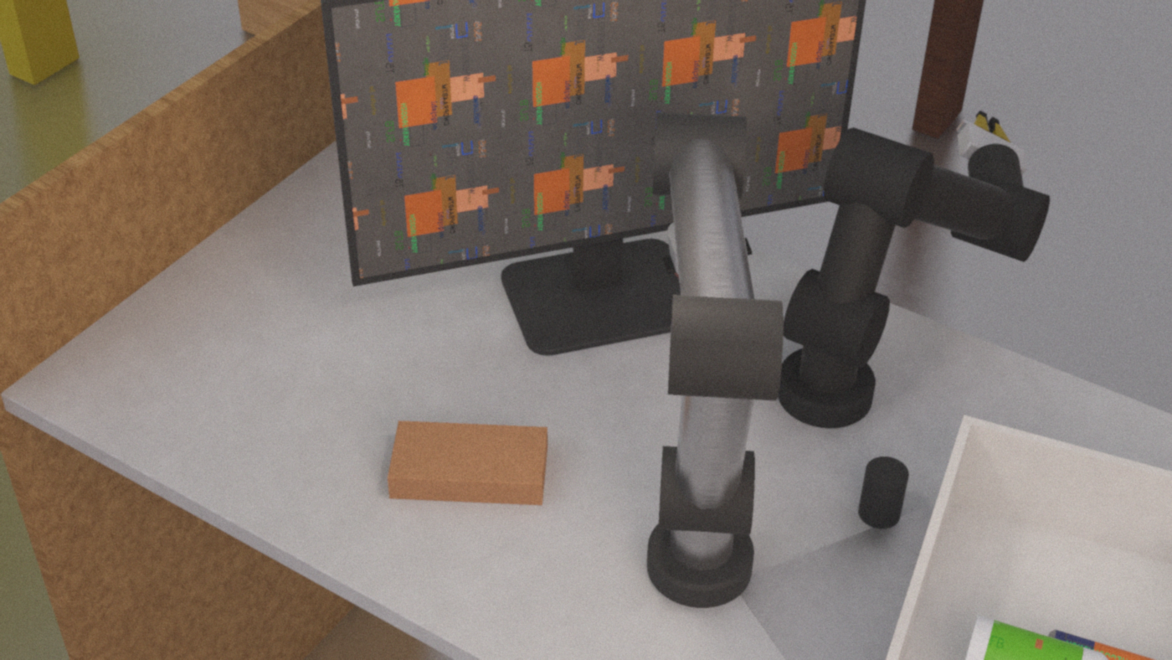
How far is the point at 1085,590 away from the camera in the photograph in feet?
5.385

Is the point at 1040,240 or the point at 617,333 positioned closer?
the point at 617,333

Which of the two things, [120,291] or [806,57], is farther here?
[120,291]

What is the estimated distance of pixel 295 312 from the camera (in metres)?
1.952

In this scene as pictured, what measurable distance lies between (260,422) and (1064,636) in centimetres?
88.1

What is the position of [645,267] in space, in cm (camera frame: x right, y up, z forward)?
(7.4, 7.7, 200.7)

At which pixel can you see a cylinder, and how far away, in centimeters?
[883, 492], 166.8 centimeters

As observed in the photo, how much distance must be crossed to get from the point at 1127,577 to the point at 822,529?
0.310m

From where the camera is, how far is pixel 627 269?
6.575 ft

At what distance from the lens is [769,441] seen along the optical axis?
1799 mm

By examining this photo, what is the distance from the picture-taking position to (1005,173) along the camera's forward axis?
193.1 cm

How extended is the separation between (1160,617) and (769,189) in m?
0.658

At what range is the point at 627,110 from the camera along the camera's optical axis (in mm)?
1800

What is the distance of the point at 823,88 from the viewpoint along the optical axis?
6.102ft

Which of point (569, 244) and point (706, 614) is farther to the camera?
point (569, 244)

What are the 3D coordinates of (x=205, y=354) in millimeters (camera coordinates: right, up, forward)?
(-444, -29, 1895)

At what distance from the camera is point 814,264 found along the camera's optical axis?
3479mm

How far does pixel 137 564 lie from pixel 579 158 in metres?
0.869
